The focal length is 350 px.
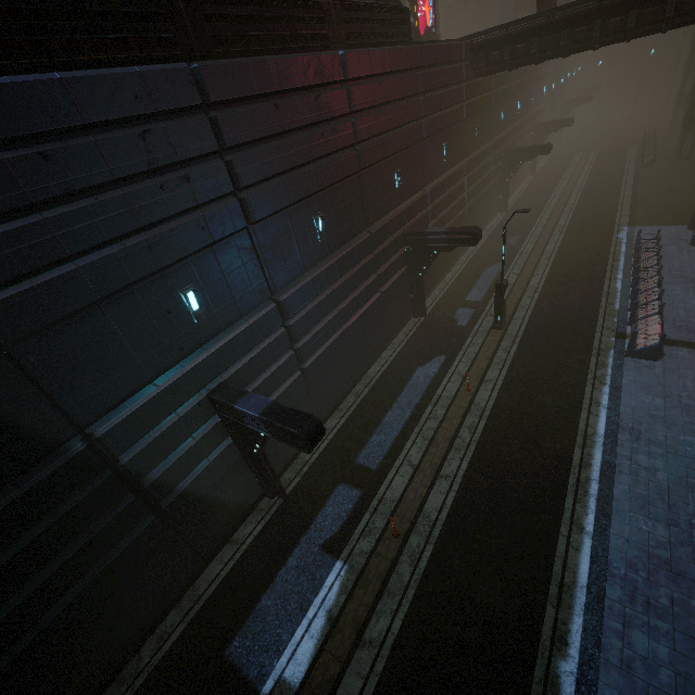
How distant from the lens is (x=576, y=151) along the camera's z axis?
42812 millimetres

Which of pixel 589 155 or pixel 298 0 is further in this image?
pixel 589 155

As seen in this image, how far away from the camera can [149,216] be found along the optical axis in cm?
752

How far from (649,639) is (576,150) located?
171 ft

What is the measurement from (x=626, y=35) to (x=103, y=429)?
86.4 feet

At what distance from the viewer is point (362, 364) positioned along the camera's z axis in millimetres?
16406

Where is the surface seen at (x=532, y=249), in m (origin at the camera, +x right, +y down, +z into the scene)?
(12.59, -6.68, 23.62)

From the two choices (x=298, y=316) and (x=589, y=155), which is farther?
(x=589, y=155)

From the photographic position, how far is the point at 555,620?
7953 mm

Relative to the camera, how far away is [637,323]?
1495 cm

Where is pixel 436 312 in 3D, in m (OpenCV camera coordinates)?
(5.01, -2.00, 19.66)

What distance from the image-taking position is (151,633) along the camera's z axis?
947 cm

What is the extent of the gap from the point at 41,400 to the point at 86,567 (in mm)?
3988

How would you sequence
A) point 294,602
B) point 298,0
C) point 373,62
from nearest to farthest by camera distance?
point 294,602 < point 298,0 < point 373,62

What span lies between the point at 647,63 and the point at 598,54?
7.19 meters

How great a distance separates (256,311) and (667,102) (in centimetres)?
7638

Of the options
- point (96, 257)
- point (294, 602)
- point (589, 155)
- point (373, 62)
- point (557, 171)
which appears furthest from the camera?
point (589, 155)

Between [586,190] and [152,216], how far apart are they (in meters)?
36.0

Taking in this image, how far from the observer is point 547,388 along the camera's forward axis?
44.3 ft

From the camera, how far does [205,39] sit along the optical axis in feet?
27.4

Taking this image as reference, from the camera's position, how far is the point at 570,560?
28.9 feet

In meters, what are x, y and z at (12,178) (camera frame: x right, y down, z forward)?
(-5.52, -2.78, 5.72)

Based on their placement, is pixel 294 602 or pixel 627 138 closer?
pixel 294 602
